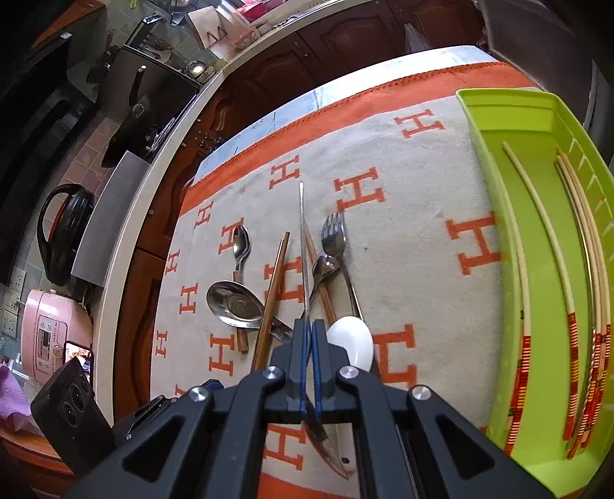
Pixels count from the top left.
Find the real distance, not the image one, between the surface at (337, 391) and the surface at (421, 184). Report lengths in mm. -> 174
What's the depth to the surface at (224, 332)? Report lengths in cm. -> 24
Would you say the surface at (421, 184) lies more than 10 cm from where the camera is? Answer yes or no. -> Yes
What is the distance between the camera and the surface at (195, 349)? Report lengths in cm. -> 26
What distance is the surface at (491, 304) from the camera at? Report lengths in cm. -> 12
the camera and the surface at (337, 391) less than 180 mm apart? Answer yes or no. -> Yes
